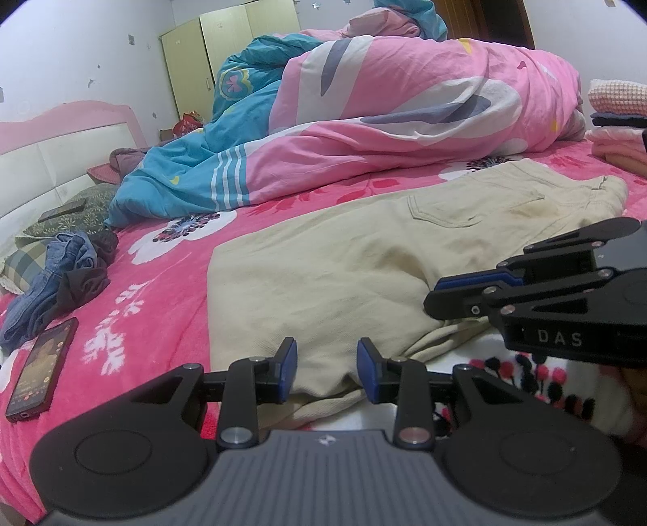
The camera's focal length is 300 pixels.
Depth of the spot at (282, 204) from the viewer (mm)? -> about 523 mm
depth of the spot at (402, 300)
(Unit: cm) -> about 18.5 cm
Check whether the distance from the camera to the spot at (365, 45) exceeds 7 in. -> yep
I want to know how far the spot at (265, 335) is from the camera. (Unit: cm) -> about 16.8 cm
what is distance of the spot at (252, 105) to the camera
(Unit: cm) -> about 70.6 cm
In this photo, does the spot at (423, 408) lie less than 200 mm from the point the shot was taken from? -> yep
